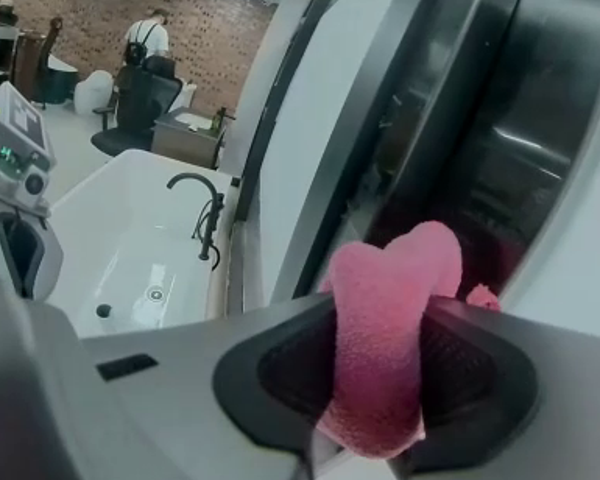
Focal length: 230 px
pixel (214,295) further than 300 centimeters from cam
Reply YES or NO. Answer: NO.
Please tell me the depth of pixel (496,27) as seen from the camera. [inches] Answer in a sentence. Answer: Pixel (496,27) lies at roughly 2.9 inches from the camera.
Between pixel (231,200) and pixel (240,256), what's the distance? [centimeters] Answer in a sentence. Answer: Going straight from pixel (231,200) to pixel (240,256) covers 114.5 centimeters.
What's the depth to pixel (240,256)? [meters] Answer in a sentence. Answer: The z-distance from the camera to pixel (240,256) is 1.758 meters.
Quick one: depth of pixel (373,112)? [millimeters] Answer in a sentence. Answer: The depth of pixel (373,112) is 157 millimeters.
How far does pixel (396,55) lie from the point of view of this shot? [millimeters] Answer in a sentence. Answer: The camera sees pixel (396,55) at a depth of 130 millimeters.
